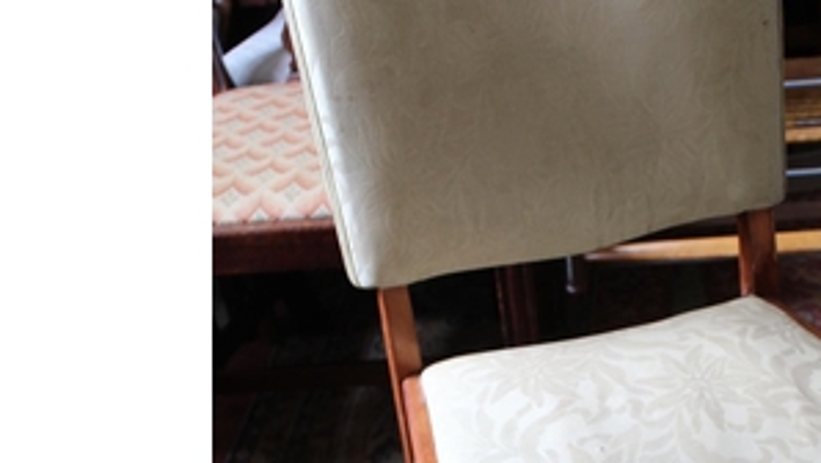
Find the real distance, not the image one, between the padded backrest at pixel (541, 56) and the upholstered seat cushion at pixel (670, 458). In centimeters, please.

36.8 centimeters

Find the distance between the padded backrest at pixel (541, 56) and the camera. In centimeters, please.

165.6 centimeters

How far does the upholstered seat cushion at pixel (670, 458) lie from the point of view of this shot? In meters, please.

1.547 meters

